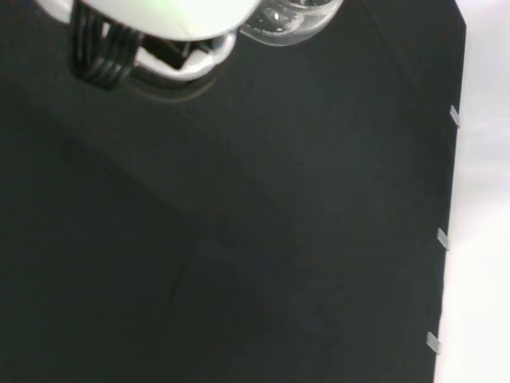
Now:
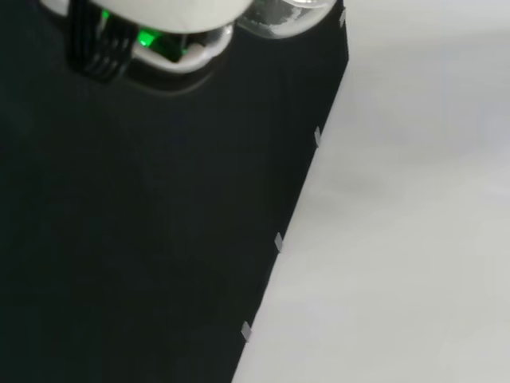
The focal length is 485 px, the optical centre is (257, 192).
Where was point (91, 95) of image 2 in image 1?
[204, 131]
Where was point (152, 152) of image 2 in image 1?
[277, 171]
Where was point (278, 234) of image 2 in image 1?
[440, 228]
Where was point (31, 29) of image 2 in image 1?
[135, 85]
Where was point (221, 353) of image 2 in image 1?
[411, 368]
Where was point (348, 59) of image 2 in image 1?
[466, 24]
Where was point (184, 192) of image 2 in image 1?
[321, 205]
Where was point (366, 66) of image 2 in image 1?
[489, 24]
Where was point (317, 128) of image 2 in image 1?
[452, 107]
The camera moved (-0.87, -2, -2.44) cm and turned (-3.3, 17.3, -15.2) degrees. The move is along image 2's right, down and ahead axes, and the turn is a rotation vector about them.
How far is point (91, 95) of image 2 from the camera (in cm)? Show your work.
Match in image 1: (204, 131)
Lens distortion: small
Without the rotation = (204, 131) rotated by (3.3, -17.3, 15.2) degrees = (70, 63)
Parallax in y = 63 - 95 = -32 px
Pixels from centre = 63 - 192 = -129 px
Depth = (focal length · move down - pixels from centre · move ahead) / parallax = (485 · (-2) - (-129) · (-2.44)) / (-32) = (-970 - 314.76) / (-32) = -1284.76 / (-32) = 40.1 cm
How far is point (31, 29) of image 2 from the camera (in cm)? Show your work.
Match in image 1: (135, 85)
Lens distortion: small
Without the rotation = (135, 85) rotated by (3.3, -17.3, 15.2) degrees = (2, -14)
Parallax in y = -14 - 29 = -43 px
Pixels from centre = -14 - 192 = -206 px
Depth = (focal length · move down - pixels from centre · move ahead) / parallax = (485 · (-2) - (-206) · (-2.44)) / (-43) = (-970 - 502.64) / (-43) = -1472.64 / (-43) = 34.2 cm
